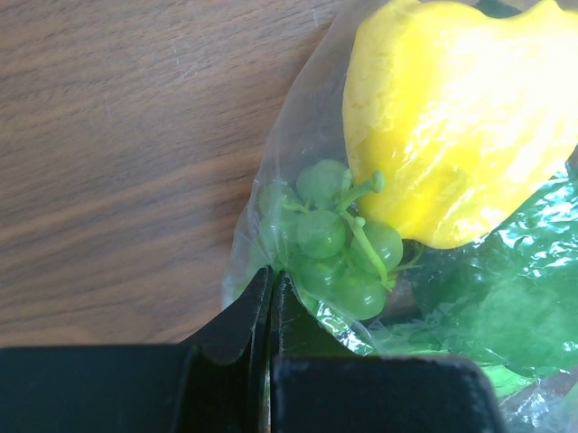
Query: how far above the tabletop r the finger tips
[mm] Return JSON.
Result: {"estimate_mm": 40}
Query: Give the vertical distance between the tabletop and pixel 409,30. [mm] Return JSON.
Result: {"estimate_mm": 56}
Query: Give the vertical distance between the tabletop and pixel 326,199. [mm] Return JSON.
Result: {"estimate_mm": 39}
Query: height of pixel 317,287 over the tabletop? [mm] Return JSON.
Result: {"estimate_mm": 51}
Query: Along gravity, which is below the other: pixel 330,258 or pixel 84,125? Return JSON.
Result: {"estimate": "pixel 84,125"}
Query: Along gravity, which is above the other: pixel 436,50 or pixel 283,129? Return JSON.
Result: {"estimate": "pixel 436,50"}
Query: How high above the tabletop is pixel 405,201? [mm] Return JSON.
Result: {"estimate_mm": 57}
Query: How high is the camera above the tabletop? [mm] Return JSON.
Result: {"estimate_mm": 169}
